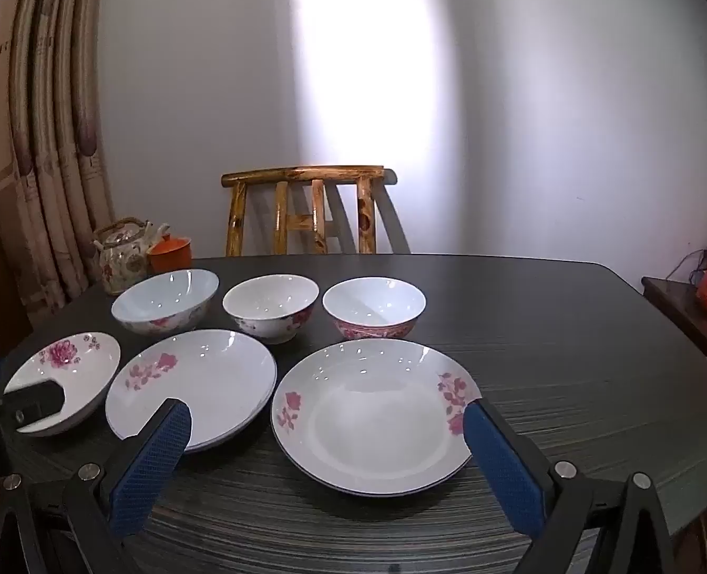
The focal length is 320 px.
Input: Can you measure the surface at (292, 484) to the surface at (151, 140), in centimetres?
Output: 97.5 centimetres.
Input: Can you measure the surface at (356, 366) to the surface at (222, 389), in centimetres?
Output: 13.2 centimetres.
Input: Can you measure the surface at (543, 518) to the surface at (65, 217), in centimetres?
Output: 114.4 centimetres.
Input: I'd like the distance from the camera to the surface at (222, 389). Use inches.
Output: 11.2 inches.
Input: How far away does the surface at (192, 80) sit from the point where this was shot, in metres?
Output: 0.674 metres.
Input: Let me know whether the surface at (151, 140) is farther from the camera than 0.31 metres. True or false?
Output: True.
